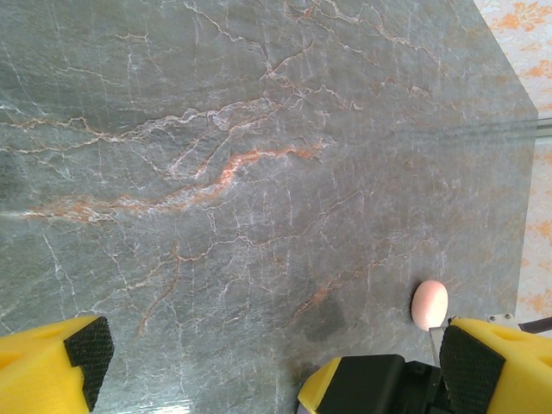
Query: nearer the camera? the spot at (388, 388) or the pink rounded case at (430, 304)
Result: The spot at (388, 388).
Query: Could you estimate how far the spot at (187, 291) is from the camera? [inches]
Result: It's about 6.7 inches away.
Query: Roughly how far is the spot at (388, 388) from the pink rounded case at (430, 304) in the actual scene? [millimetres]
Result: It comes to 163 millimetres.
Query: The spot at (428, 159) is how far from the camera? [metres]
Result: Approximately 0.338 metres.
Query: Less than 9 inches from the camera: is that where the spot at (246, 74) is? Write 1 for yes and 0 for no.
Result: 1
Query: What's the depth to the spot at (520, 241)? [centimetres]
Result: The camera is 59.5 centimetres from the spot at (520, 241).
